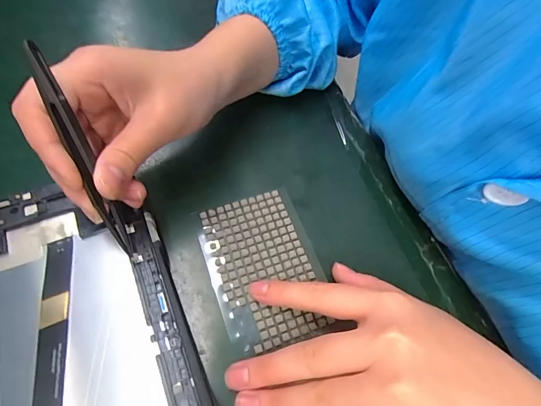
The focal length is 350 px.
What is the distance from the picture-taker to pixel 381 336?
0.535ft

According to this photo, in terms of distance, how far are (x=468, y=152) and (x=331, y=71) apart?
0.490 feet

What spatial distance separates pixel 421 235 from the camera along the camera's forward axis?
0.250m

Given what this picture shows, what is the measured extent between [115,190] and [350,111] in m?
0.210

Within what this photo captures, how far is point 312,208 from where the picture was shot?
25.7 centimetres

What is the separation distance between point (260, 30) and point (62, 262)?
202mm

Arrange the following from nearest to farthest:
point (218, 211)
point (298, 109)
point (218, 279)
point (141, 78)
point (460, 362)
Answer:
point (460, 362), point (141, 78), point (218, 279), point (218, 211), point (298, 109)

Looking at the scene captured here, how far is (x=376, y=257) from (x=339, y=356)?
85 millimetres

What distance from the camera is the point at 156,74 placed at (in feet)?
0.624

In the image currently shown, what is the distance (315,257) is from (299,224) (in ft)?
0.085

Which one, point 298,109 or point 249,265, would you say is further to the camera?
point 298,109

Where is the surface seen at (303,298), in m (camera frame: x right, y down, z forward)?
(0.019, 0.054, 0.200)

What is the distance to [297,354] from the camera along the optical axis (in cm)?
18.4

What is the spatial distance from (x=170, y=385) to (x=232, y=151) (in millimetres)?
165

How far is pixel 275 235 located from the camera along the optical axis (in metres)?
0.239

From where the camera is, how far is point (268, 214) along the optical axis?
0.809 feet

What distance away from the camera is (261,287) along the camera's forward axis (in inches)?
8.43

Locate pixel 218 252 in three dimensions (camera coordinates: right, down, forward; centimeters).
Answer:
(-3.4, 3.3, 23.1)

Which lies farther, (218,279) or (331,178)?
(331,178)

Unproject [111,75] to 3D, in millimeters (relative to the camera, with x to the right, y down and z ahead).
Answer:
(-81, -65, 178)

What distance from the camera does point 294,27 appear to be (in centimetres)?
25.8

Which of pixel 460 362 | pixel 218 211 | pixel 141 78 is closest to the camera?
pixel 460 362

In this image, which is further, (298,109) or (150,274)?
(298,109)
